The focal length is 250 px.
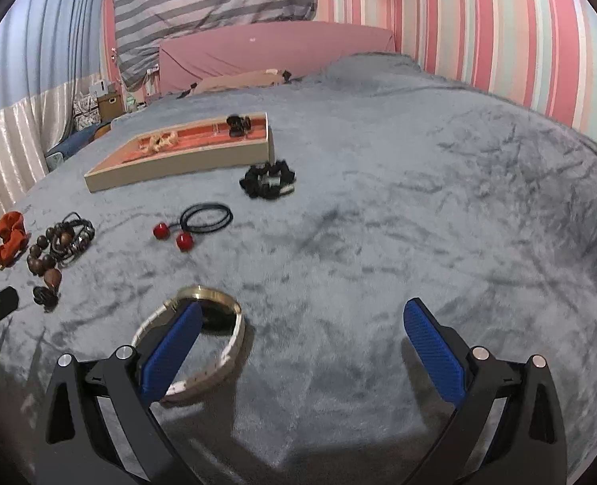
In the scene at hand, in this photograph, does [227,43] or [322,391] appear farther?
[227,43]

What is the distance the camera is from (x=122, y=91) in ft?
5.104

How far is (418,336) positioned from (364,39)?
2225 millimetres

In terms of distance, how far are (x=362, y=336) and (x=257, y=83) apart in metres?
1.778

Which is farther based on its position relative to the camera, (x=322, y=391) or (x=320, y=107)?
(x=320, y=107)

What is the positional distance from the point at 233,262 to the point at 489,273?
0.734 feet

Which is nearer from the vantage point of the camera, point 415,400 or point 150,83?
point 415,400

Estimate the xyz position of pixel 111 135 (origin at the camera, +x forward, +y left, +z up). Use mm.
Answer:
(711, 760, 422)

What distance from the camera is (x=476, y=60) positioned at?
769 mm

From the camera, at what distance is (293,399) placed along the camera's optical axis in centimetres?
11.5

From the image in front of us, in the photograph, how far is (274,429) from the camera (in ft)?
0.331

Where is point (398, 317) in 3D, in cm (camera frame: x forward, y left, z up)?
(15.1, -6.8, -5.1)

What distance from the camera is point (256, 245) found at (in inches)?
8.36

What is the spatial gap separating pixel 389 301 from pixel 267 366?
0.308 ft

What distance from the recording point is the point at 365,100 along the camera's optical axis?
2.404 feet

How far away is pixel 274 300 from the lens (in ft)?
0.558

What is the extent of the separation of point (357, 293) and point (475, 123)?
45.6 centimetres

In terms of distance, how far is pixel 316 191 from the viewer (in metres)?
0.273

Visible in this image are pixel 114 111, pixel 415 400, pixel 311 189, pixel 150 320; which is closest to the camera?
pixel 415 400

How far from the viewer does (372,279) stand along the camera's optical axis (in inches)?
7.13

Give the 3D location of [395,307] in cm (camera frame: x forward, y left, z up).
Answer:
(15.8, -6.7, -4.6)

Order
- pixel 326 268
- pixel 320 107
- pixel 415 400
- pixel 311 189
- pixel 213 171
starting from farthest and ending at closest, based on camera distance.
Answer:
1. pixel 320 107
2. pixel 213 171
3. pixel 311 189
4. pixel 326 268
5. pixel 415 400

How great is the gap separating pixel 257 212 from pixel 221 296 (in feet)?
0.425
